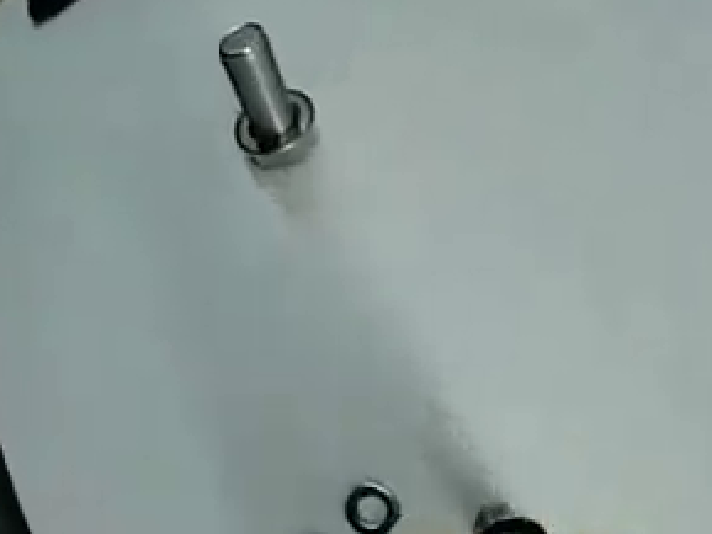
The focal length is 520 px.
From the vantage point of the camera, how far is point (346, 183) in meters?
0.222

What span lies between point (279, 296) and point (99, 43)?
246 mm

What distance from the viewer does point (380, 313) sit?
0.648ft

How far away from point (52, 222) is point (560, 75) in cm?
27.2

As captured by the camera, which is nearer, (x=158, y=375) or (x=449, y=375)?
(x=449, y=375)

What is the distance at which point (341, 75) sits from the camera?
0.248m

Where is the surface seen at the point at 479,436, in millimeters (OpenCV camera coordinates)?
(42, 60, 174)

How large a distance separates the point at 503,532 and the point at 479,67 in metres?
0.207

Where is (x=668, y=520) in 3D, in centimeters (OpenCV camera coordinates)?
(11.0, 9.3, 14.8)

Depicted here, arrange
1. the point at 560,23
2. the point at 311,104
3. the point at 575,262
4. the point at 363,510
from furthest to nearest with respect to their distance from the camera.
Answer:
the point at 560,23 → the point at 311,104 → the point at 575,262 → the point at 363,510

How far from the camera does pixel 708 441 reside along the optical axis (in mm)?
155

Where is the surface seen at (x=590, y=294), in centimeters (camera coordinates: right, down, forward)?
(8.9, 1.0, 18.6)

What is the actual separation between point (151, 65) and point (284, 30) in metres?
0.084

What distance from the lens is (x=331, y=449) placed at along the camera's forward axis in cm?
18.2

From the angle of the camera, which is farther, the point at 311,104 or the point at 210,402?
the point at 311,104

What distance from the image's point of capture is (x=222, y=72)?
0.867ft

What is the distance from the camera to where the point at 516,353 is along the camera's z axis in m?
0.183

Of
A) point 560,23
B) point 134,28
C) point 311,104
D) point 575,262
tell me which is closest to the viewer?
point 575,262

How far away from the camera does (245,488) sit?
18.2 cm

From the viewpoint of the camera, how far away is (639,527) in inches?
5.88

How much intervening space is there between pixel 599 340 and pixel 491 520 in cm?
7.9

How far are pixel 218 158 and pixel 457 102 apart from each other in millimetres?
115

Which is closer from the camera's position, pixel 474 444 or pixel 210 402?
pixel 474 444
